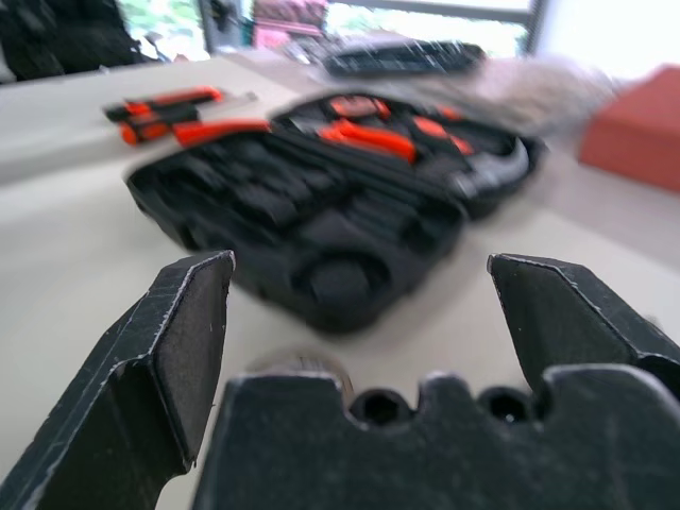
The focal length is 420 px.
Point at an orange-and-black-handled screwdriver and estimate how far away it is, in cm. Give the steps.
Location: (202, 95)
Edges: (104, 114), (220, 90)
Size in pixels = sqrt((220 - 104)^2 + (114 - 90)^2) = 118 px
True size ≈ 14.1 cm
Depth = focal length * true size / size in pixels = 420 * 14.1 / 118 = 50.2 cm
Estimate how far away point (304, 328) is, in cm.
23.3
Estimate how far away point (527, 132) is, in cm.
44.3
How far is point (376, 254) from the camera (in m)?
0.253
